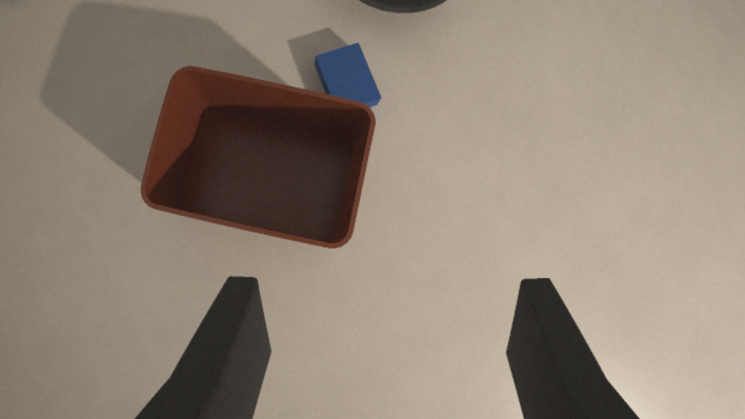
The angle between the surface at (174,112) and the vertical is 0°.
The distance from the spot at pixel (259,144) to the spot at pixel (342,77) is 59 millimetres.
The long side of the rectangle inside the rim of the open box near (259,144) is 89 millimetres.
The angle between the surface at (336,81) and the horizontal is 0°.
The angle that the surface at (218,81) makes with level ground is 90°.
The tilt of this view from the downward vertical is 10°.
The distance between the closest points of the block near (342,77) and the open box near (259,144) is 8 millimetres.
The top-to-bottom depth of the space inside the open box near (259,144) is 62 millimetres.
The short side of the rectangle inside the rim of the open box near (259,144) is 60 millimetres.
